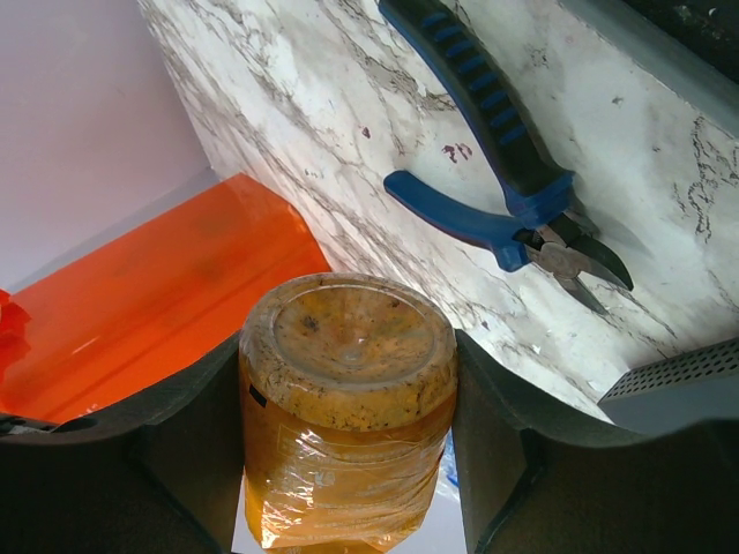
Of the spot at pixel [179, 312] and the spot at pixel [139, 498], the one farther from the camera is the spot at pixel [179, 312].
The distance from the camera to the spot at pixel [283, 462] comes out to eleven centimetres.
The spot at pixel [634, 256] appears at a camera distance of seventeen centimetres.
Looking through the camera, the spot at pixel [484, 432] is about ten centimetres away.
